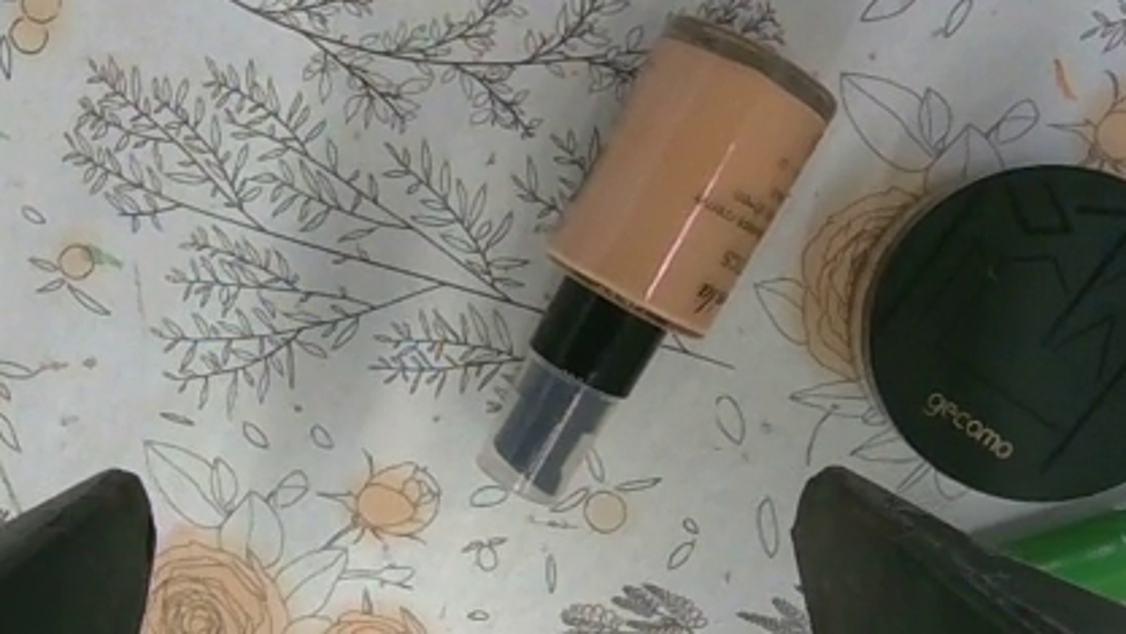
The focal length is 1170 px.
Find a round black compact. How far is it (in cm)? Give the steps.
Location: (1043, 311)
Endpoints: (1044, 168), (1044, 500)
Size in pixels = 500 - 168 = 332 px
True size ≈ 6.1 cm
Distance = focal length × true size / size in pixels = 1170 × 6.1 / 332 = 21.5 cm
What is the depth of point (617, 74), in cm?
24.5
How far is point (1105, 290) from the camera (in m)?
0.21
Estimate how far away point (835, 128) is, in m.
0.24
